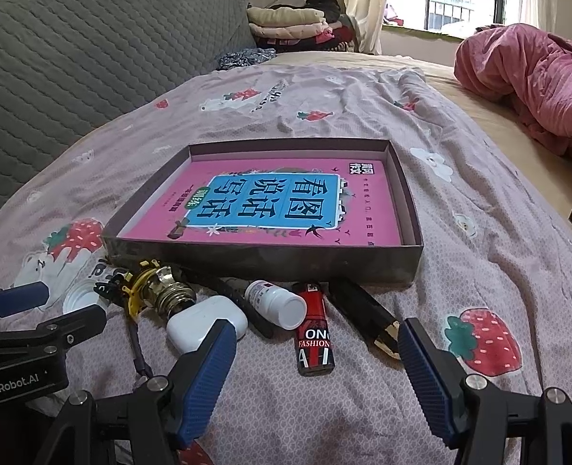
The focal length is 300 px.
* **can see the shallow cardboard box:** Yes
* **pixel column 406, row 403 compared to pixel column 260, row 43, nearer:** Pixel column 406, row 403
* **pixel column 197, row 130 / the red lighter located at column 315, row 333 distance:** 50.6 cm
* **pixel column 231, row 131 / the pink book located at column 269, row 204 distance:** 28.2 cm
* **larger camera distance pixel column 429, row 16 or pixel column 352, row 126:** Pixel column 429, row 16
